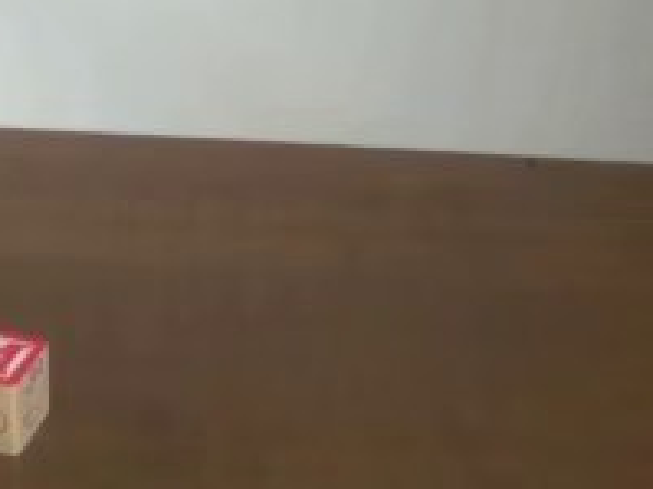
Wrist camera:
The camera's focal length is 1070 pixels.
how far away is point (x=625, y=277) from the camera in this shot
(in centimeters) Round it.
53 cm
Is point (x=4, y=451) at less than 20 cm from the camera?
No
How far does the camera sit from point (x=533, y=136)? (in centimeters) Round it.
65 cm
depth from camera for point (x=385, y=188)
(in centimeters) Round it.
59 cm
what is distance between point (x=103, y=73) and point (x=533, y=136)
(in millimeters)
254 mm
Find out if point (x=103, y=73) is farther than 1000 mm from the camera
No
